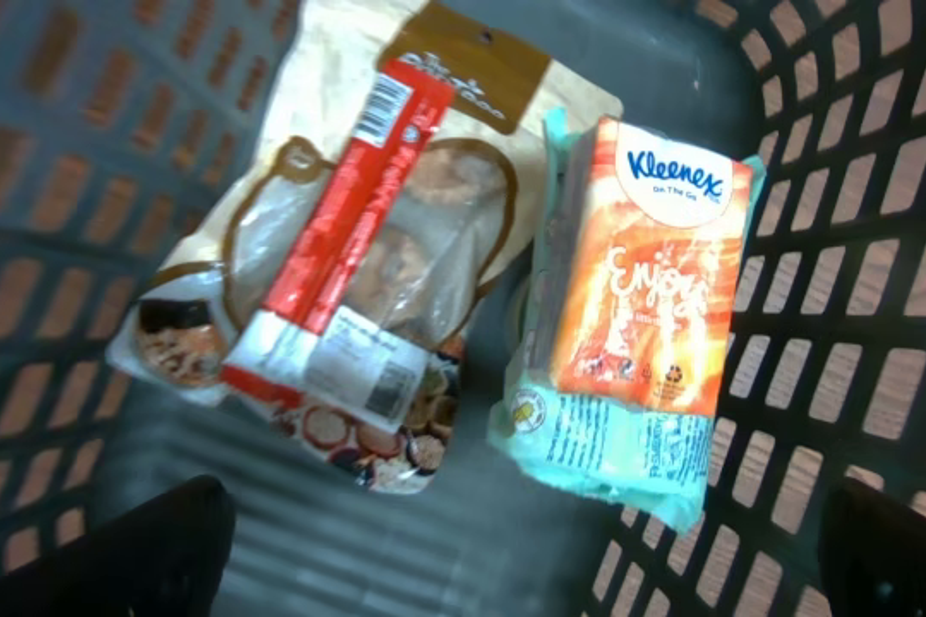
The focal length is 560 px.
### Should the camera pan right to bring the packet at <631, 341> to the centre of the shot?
yes

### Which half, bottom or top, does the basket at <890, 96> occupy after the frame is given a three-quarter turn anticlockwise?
bottom

